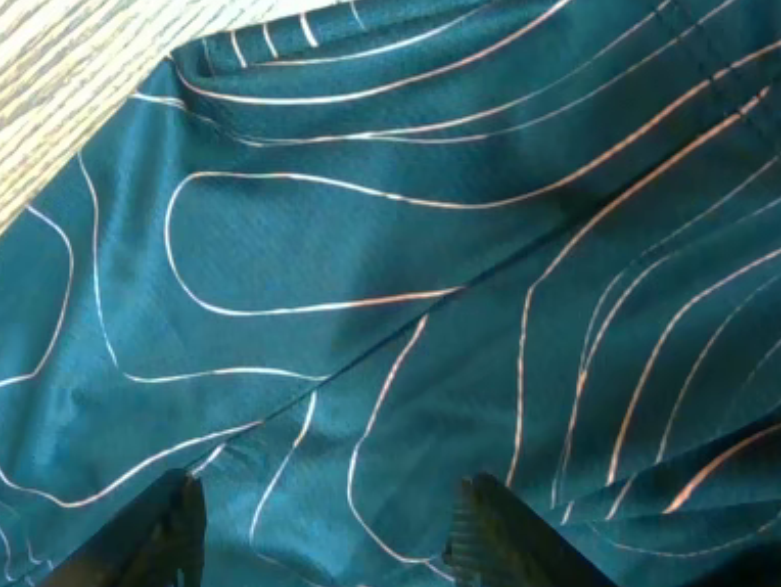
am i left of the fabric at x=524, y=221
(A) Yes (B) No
(A)
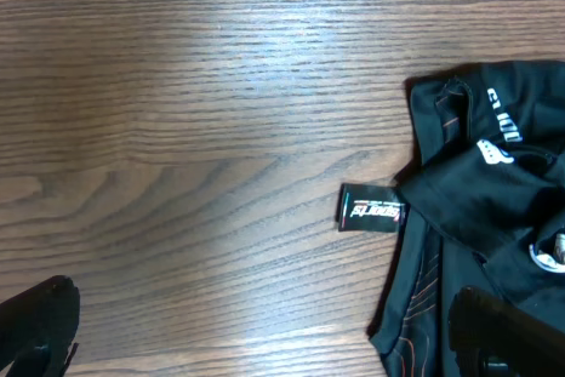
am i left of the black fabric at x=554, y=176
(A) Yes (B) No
(A)
